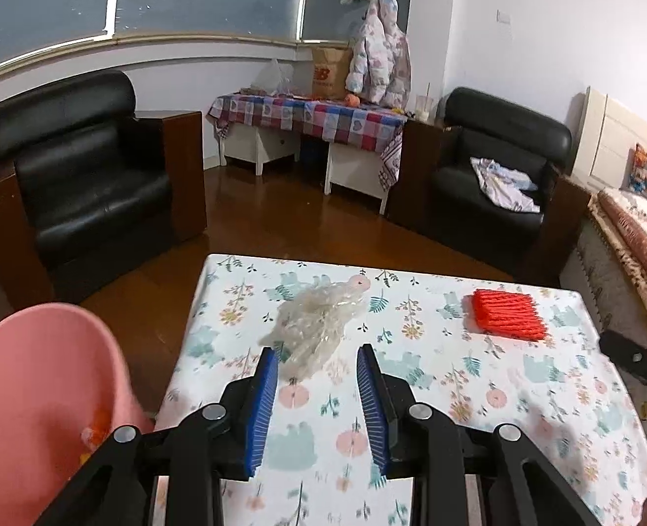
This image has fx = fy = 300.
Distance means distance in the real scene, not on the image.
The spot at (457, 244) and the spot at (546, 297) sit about 1059 mm from each other.
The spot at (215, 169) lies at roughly 2016 mm from the camera.
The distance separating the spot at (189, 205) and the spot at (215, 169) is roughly 1024 mm.
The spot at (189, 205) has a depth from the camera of 1123 mm.
